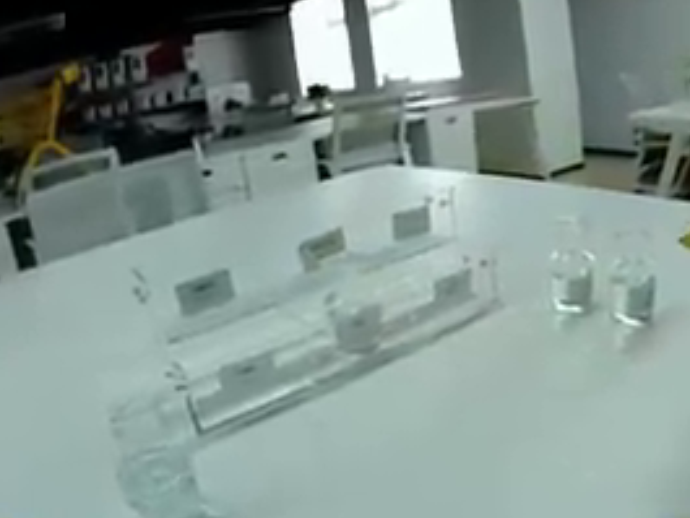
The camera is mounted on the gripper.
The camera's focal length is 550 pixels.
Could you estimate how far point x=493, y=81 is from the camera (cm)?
about 452.1 cm
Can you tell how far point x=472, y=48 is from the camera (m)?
about 4.590 m
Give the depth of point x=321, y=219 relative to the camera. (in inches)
about 41.7 in
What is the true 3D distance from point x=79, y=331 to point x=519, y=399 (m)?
about 0.572 m
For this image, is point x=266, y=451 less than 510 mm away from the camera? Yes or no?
yes
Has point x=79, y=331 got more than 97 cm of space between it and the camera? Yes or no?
no
